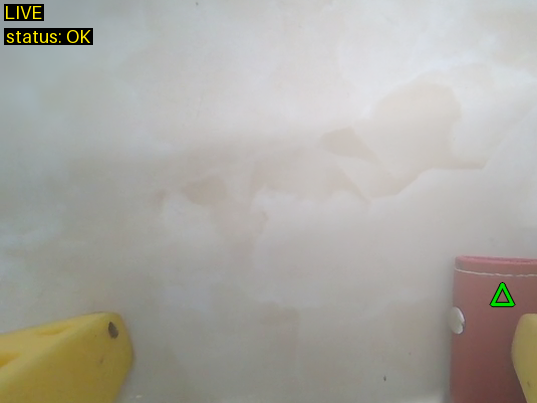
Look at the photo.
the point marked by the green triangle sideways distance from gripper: 1.8 in to the right
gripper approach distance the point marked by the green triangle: 0.3 in
